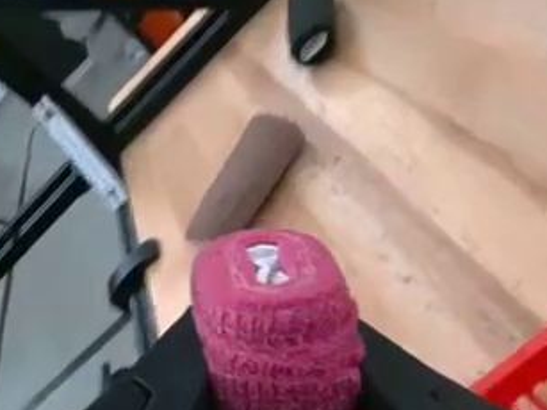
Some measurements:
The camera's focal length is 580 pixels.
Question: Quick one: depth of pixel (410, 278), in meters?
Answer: 0.290 meters.

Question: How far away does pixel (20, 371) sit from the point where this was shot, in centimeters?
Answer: 239.2 centimeters.

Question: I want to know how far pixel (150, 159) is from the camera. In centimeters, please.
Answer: 60.3 centimeters.

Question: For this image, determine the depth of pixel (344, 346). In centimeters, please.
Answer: 7.8 centimeters.

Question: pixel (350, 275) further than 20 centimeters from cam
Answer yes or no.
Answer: Yes.

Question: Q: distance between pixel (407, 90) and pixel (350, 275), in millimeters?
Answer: 137 millimeters.

